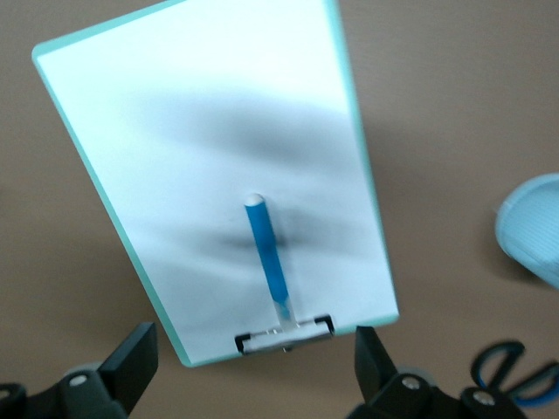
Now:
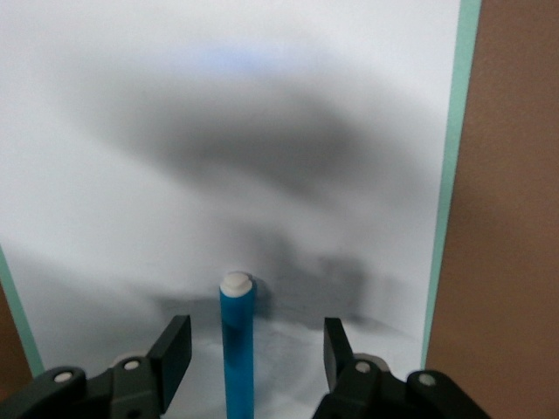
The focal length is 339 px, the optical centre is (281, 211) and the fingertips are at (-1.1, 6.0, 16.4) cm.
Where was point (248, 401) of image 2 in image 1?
[282, 282]
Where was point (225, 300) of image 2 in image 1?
[249, 210]
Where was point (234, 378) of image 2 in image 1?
[269, 263]
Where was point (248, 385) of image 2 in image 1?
[279, 269]
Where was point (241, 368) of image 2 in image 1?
[271, 256]
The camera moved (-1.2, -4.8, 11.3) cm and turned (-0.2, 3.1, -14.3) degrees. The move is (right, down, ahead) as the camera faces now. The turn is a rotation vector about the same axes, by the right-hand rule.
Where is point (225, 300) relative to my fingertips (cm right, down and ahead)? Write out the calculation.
Match in image 1: (249, 210)
Lens distortion: small
Without the rotation = (249, 210) rotated by (0.2, -3.1, 14.3) degrees = (232, 199)
Disparity in y = 199 − 300 = -101 px
Pixels from centre = 199 − 211 = -12 px
Depth = (focal length × move down − pixels from centre × move ahead) / disparity = (339 × (-4.8) − (-12) × 11.3) / (-101) = (-1627.2 − (-135.6)) / (-101) = -1491.6 / (-101) = 14.8 cm
Right of the camera = (x − centre x) × depth / focal length = (225 − 281) × 14.8 / 339 = -2.4 cm
Down from the camera = (y − centre y) × depth / focal length = (300 − 211) × 14.8 / 339 = 3.9 cm
From the fingertips = (right, down, depth) − fingertips = (-2.4, 3.9, 14.8) − (-1.1, 6.0, 16.4) = (-1.3, -2.1, -1.6) cm
Between the fingers? no
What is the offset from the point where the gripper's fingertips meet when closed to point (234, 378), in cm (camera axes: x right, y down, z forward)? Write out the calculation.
Match in image 1: (269, 263)
Lens distortion: small
Without the rotation = (269, 263) rotated by (0.2, -3.1, 14.3) degrees = (238, 255)
Disparity in y = 255 − 378 = -123 px
Pixels from centre = 255 − 211 = 44 px
Depth = (focal length × move down − pixels from centre × move ahead) / disparity = (339 × (-4.8) − 44 × 11.3) / (-123) = (-1627.2 − 497.2) / (-123) = -2124.4 / (-123) = 17.3 cm
Right of the camera = (x − centre x) × depth / focal length = (234 − 281) × 17.3 / 339 = -2.4 cm
Down from the camera = (y − centre y) × depth / focal length = (378 − 211) × 17.3 / 339 = 8.5 cm
From the fingertips = (right, down, depth) − fingertips = (-2.4, 8.5, 17.3) − (-1.1, 6.0, 16.4) = (-1.3, 2.5, 0.9) cm
Between the fingers? no
